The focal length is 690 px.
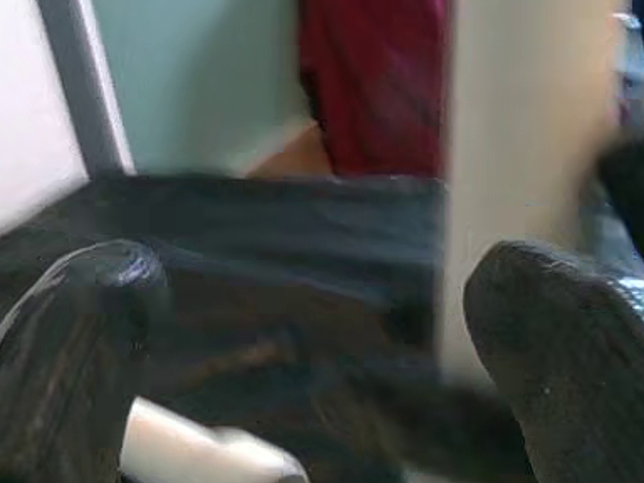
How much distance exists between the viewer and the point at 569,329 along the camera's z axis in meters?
0.079

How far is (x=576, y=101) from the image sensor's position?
159 mm

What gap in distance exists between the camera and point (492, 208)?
17.3 centimetres

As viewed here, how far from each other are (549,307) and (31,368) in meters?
0.059

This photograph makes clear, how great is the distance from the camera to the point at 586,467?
0.075 metres

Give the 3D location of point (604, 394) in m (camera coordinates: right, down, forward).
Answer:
(0.029, 0.016, 0.072)

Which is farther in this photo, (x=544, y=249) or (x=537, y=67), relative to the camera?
(x=537, y=67)

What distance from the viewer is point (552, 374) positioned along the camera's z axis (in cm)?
8.2

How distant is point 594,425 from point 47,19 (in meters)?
1.001

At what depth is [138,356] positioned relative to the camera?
0.086 m

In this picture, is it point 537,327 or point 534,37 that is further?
point 534,37

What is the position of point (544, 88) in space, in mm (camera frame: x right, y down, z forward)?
(50, -35, 158)

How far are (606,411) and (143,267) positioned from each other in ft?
0.189

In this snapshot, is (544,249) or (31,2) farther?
(31,2)

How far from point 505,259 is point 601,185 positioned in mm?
79

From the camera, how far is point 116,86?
1.083m

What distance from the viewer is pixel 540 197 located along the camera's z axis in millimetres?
167

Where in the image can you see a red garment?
(376, 51)
